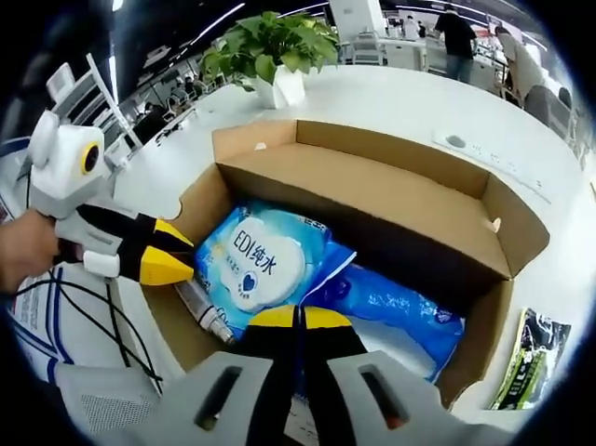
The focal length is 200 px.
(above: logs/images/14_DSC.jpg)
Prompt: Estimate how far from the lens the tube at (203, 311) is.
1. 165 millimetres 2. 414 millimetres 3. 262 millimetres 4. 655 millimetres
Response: 1

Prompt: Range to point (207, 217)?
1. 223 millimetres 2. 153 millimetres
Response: 1

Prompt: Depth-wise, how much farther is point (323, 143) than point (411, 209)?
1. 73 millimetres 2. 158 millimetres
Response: 2

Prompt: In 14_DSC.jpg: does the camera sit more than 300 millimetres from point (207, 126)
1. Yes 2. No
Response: 1

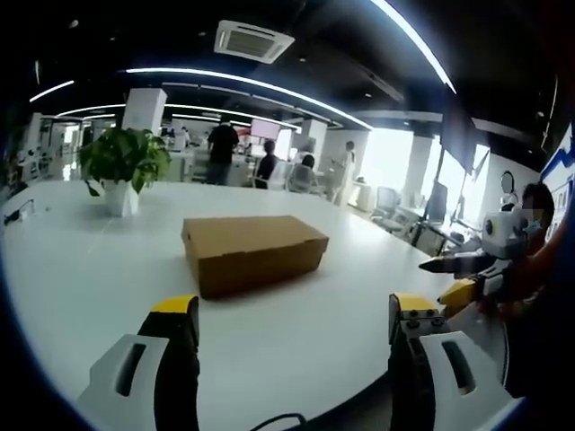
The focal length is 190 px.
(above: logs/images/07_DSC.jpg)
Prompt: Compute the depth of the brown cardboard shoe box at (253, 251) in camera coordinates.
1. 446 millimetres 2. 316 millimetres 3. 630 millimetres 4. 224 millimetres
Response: 2

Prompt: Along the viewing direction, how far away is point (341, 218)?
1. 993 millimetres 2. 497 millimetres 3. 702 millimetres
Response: 1

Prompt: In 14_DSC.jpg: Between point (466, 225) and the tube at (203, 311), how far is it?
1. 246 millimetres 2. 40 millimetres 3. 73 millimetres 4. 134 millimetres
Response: 1

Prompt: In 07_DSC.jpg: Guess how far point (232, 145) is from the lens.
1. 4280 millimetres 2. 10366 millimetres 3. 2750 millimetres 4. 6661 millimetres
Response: 3

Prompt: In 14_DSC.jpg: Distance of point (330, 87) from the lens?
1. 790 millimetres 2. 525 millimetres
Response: 2

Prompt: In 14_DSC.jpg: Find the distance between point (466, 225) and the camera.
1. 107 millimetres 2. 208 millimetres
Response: 1

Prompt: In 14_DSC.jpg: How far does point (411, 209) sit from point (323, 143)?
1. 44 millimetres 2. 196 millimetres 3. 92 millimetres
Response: 2

